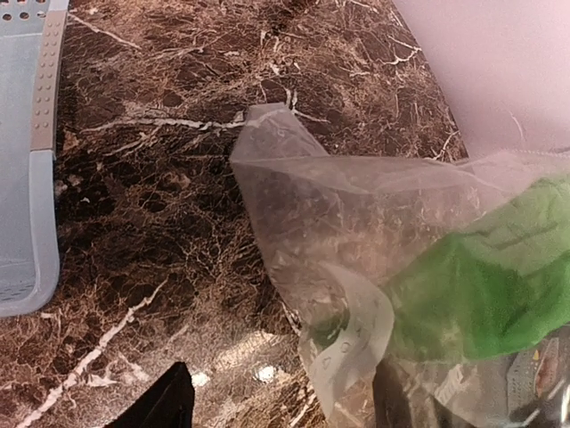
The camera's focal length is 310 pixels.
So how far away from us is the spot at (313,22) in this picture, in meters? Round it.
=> 0.33
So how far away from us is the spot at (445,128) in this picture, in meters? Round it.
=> 0.47
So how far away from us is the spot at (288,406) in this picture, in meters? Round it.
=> 0.23
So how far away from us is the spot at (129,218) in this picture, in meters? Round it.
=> 0.19
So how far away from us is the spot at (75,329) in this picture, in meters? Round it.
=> 0.16
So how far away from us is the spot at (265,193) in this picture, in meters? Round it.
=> 0.25
